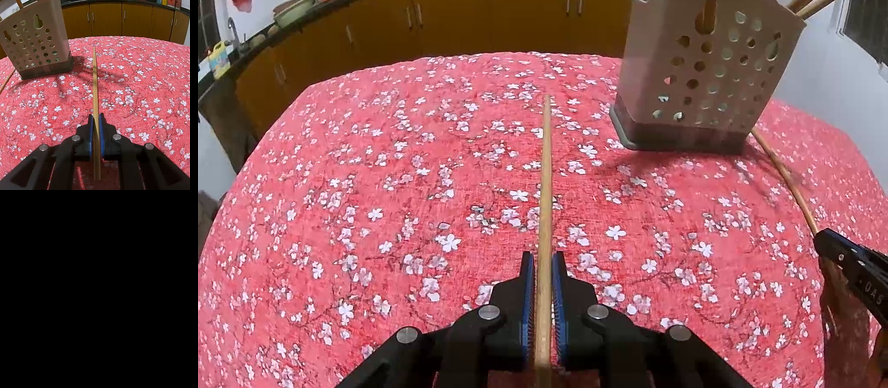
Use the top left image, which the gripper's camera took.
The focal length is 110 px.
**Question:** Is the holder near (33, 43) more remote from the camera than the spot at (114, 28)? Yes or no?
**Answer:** no

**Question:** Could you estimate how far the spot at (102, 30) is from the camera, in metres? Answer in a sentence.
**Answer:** From the viewpoint of this photo, the spot at (102, 30) is 1.123 m away.

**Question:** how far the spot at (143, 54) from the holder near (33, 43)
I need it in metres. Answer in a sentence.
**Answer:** The distance of the spot at (143, 54) from the holder near (33, 43) is about 0.235 m.

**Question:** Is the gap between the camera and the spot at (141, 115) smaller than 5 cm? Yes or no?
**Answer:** no

